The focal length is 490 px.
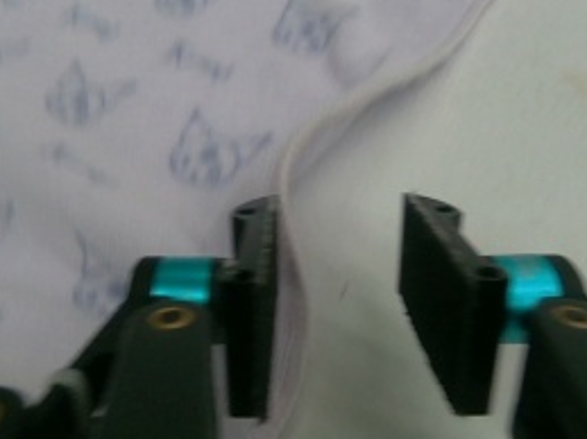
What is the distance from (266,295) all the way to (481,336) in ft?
0.108

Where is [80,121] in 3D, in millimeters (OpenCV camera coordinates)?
(-70, -32, 161)

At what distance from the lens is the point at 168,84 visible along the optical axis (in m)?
0.166

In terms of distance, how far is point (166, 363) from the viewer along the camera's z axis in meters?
0.061

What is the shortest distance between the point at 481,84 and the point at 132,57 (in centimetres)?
11.9

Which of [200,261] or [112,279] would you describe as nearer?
[200,261]

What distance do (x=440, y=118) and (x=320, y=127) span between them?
3.6 cm

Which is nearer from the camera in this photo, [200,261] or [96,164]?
[200,261]

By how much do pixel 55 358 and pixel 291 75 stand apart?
0.109m

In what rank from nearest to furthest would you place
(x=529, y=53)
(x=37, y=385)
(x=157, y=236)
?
(x=37, y=385) → (x=157, y=236) → (x=529, y=53)

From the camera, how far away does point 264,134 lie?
151mm

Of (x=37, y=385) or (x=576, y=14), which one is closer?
(x=37, y=385)

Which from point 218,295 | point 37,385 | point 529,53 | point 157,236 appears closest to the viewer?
point 218,295

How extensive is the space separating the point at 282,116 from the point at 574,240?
0.292 ft

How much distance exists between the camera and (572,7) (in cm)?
16.7

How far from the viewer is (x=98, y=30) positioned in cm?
18.4

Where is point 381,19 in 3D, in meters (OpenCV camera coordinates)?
(0.031, -0.071, 0.173)

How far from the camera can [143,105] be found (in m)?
0.163

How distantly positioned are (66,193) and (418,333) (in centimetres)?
10.8

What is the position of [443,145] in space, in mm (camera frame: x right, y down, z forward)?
(43, -21, 143)

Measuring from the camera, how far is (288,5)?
181 mm

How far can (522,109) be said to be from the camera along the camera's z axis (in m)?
0.147

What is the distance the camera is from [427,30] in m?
0.168
